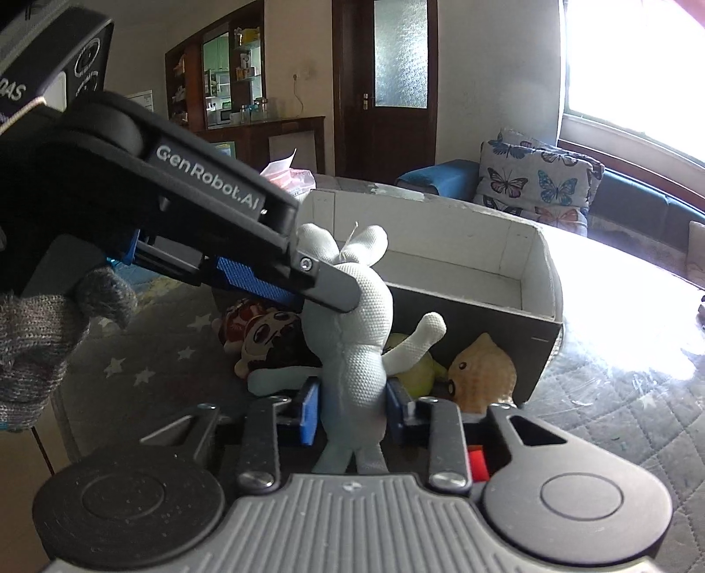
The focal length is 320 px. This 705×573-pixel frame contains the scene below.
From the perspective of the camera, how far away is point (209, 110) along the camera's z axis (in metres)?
3.641

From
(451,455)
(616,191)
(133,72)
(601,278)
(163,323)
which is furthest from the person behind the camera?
(133,72)

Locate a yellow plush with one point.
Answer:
(482,378)

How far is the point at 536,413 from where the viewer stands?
0.185 meters

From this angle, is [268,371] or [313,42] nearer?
[268,371]

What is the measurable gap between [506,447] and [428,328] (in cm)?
9.3

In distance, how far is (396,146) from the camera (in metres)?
2.279

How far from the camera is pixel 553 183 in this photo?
4.168 feet

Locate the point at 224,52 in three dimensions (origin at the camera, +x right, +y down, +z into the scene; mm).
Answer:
(-1593, -3158, 2976)

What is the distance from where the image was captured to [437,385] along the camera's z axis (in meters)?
0.186

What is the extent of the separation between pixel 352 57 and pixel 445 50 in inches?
34.78

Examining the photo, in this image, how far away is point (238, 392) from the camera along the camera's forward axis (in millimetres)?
208

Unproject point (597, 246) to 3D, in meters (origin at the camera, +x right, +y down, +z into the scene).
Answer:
(0.408, -0.096, 0.427)

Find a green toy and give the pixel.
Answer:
(414,375)

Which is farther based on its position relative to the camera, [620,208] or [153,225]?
[620,208]

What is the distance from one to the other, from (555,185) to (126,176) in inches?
65.58

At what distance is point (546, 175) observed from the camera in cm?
128.4

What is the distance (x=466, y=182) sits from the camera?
4.819 feet

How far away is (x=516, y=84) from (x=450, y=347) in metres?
2.008
